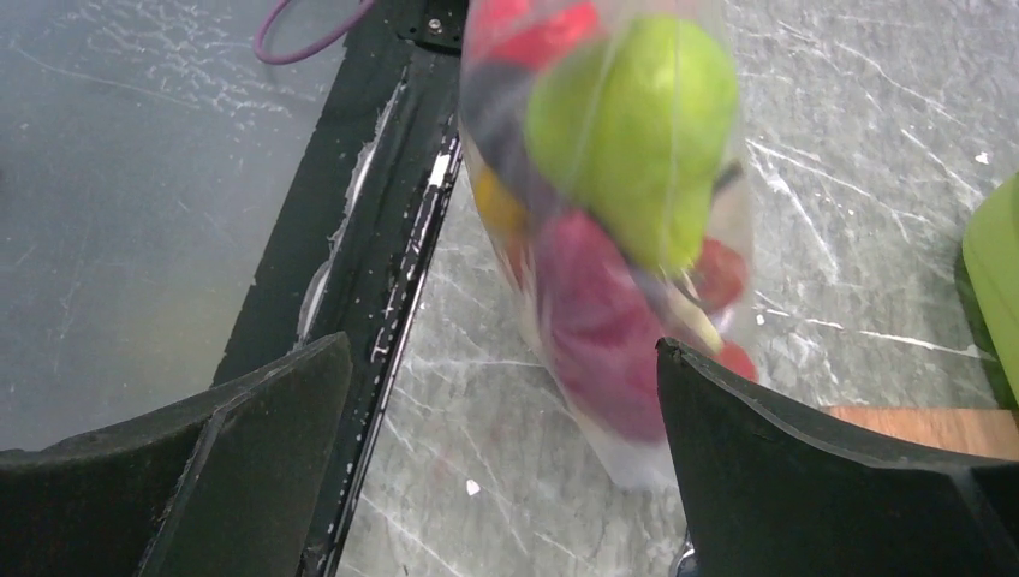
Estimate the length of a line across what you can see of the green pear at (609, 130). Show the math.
Actual size ≈ 7.0 cm
Opposite edges: (527, 109), (721, 160)
Apparent size = √((721 − 527)² + (160 − 109)²) = 201 px
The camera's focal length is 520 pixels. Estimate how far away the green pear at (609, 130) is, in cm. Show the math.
Distance from the camera = focal length × actual size / apparent size = 520 × 7.0 / 201 = 18.1 cm
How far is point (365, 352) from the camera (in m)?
0.377
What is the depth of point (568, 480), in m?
0.353
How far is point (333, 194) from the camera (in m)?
0.415
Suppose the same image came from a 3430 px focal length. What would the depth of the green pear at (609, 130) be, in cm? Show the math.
Distance from the camera = focal length × actual size / apparent size = 3430 × 7.0 / 201 = 119.5 cm
